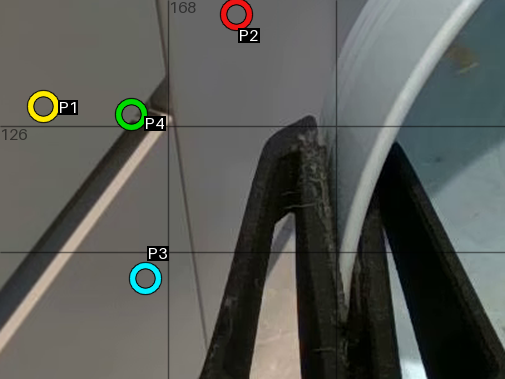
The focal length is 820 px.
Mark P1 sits 0.380 meters from the camera.
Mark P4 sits 0.462 meters from the camera.
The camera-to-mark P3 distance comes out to 0.549 meters.
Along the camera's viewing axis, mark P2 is 0.562 meters out.
